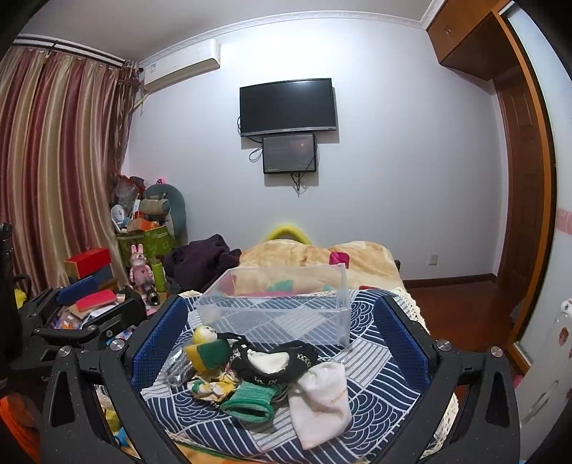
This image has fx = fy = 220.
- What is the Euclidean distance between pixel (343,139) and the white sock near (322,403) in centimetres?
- 164 cm
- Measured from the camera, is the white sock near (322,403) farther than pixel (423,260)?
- No
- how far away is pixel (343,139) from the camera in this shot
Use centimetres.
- 148 cm
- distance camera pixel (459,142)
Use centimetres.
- 126 cm
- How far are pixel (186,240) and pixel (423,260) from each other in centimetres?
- 211 cm
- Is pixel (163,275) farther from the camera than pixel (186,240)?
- No
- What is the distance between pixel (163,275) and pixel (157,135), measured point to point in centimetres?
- 145 cm
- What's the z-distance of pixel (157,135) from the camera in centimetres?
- 172 cm
